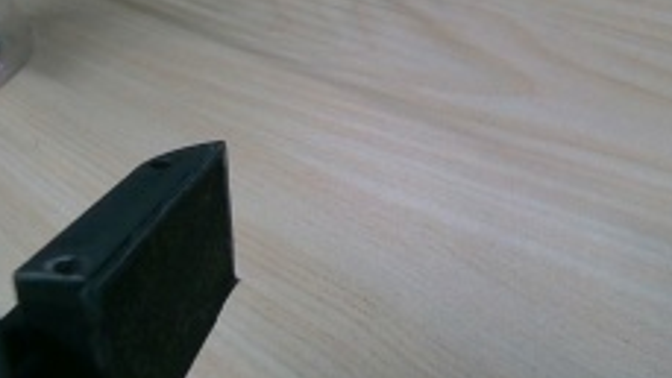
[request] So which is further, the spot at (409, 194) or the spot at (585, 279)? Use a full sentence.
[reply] Comparing the spot at (585, 279) and the spot at (409, 194), the more distant object is the spot at (409, 194).
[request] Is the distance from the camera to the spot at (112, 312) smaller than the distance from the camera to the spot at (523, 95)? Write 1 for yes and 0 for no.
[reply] 1
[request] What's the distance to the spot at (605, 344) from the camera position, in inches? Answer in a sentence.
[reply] The distance between the camera and the spot at (605, 344) comes out to 4.9 inches.
